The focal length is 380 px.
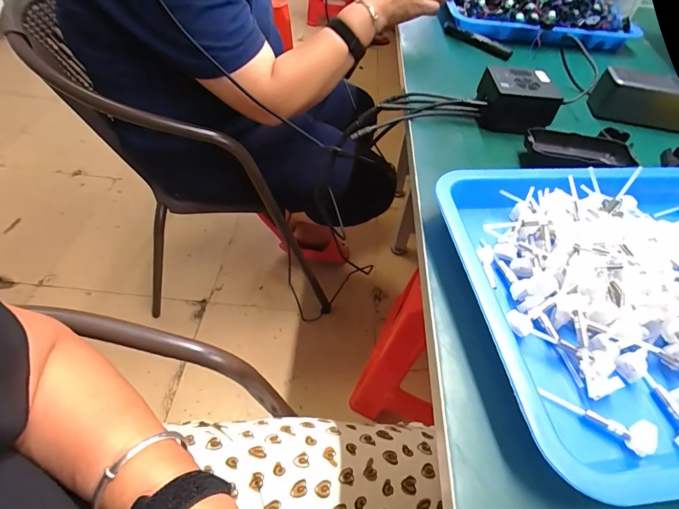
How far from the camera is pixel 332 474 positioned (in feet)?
1.318

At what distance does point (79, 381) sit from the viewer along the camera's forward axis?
0.273 meters

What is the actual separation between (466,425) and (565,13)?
72.5 centimetres

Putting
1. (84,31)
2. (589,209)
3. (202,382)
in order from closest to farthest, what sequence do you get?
(589,209), (84,31), (202,382)

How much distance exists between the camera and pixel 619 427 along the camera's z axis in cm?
22.8

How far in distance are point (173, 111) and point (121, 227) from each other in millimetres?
749

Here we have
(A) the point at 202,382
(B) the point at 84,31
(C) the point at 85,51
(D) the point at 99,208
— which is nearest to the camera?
(B) the point at 84,31

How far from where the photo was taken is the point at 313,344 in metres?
1.067

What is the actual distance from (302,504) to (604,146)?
19.86 inches

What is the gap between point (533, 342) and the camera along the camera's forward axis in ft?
0.886

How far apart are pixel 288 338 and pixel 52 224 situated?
3.495 feet

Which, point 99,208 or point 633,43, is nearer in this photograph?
point 633,43

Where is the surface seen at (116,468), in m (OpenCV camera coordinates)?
(-0.141, 0.136, 0.239)

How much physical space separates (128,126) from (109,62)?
116 mm

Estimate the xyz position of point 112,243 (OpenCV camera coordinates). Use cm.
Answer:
(-81.1, -4.1, 134.6)

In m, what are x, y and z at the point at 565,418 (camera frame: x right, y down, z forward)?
(0.143, 0.104, 0.238)

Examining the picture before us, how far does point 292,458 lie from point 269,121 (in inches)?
20.36

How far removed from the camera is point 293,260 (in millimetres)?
1199

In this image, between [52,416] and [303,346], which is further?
[303,346]

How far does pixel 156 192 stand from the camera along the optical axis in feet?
2.794

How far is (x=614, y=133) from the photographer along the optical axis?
1.483 ft

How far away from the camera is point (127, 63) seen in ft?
2.079

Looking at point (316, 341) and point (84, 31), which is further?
point (316, 341)
